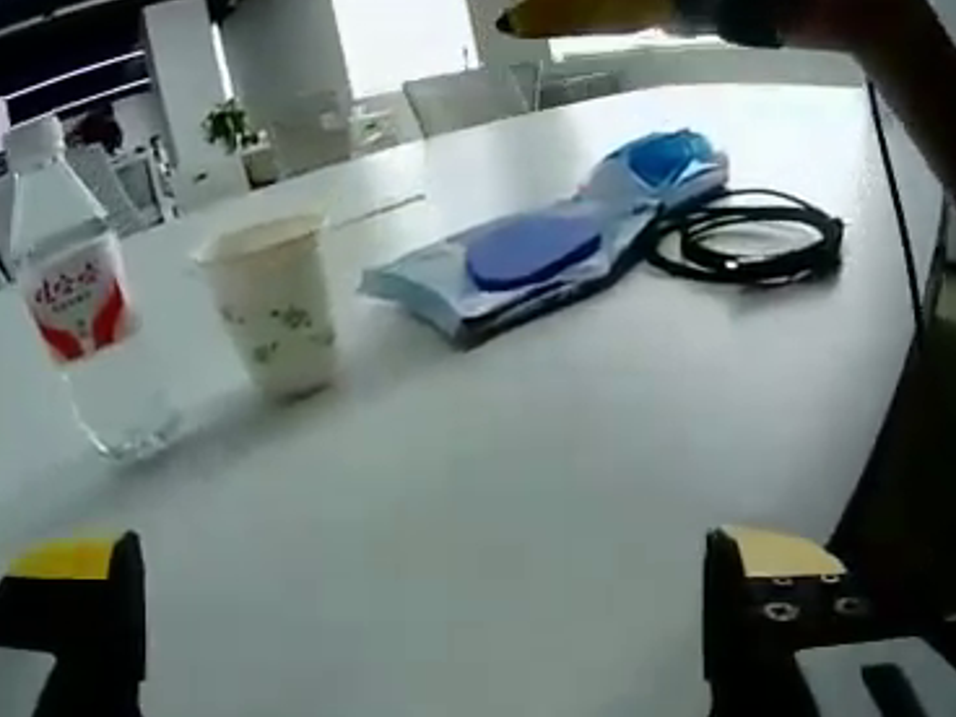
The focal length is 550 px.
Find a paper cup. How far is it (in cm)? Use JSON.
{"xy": [266, 271], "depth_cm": 25.0}
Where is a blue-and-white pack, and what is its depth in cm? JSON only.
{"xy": [479, 284], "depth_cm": 34.6}
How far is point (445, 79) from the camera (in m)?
1.725
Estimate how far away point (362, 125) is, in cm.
323.5
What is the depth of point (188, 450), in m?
0.249
